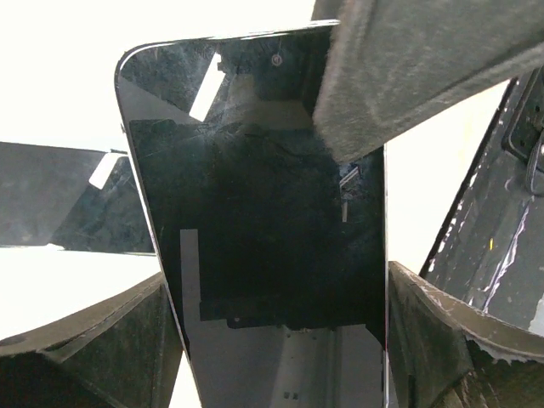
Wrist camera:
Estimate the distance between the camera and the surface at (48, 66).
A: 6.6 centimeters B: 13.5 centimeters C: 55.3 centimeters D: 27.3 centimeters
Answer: D
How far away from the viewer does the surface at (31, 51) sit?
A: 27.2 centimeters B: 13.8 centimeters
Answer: A
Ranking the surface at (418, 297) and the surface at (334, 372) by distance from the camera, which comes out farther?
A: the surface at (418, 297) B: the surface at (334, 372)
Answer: B
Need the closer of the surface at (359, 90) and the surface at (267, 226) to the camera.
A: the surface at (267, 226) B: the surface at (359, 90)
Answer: B
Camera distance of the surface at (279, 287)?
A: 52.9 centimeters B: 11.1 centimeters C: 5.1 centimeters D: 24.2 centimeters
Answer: B
